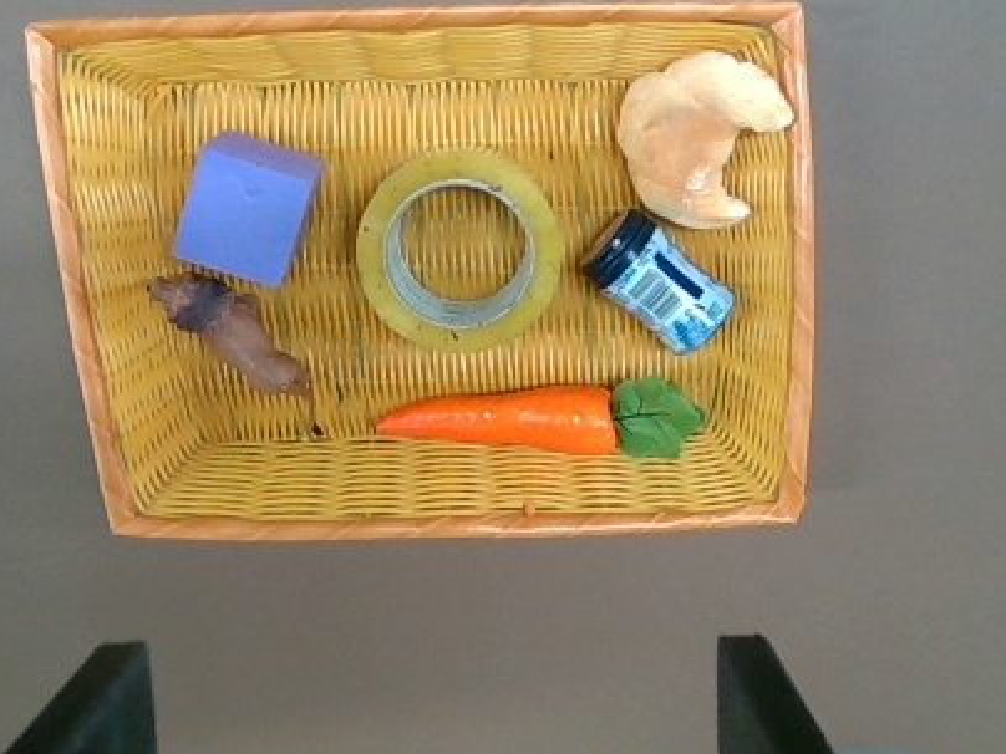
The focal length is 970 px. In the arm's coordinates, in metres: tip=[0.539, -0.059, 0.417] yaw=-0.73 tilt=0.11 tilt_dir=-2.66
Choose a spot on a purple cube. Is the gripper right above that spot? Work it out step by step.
Purple cube: at (245, 210)
Going straight down, the gripper lands at: (502, 252)
Gap right in the picture ≈ -0.131 m
Gap up in the picture ≈ 0.034 m
Picture right, in the arm's axes = (cos(yaw), sin(yaw)) = (cos(-0.73), sin(-0.73)) = (0.745, -0.667)
Picture up, in the arm's axes = (-sin(yaw), cos(yaw)) = (0.667, 0.745)
Move = gap right × picture right + gap up × picture up = -0.131 × (0.745, -0.667) + 0.034 × (0.667, 0.745) = (-0.075, 0.113) m
New position = tip + move = (0.539, -0.059) + (-0.075, 0.113) = (0.464, 0.054) m
Distance to move = √((-0.075)² + 0.113²) = 0.136 m
Lined up (within 0.02 m)? 0.136 ≥ 0.02, so no
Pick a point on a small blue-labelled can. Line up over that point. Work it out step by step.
Small blue-labelled can: at (661, 277)
Going straight down, the gripper lands at: (502, 252)
Gap right in the picture ≈ 0.088 m
Gap up in the picture ≈ -0.008 m
Picture right, in the arm's axes = (cos(yaw), sin(yaw)) = (cos(-0.73), sin(-0.73)) = (0.745, -0.667)
Picture up, in the arm's axes = (-sin(yaw), cos(yaw)) = (0.667, 0.745)
Move = gap right × picture right + gap up × picture up = 0.088 × (0.745, -0.667) + (-0.008) × (0.667, 0.745) = (0.060, -0.065) m
New position = tip + move = (0.539, -0.059) + (0.060, -0.065) = (0.599, -0.124) m
Distance to move = √(0.060² + (-0.065)²) = 0.088 m
Lined up already (within 0.02 m)? 0.088 ≥ 0.02, so no
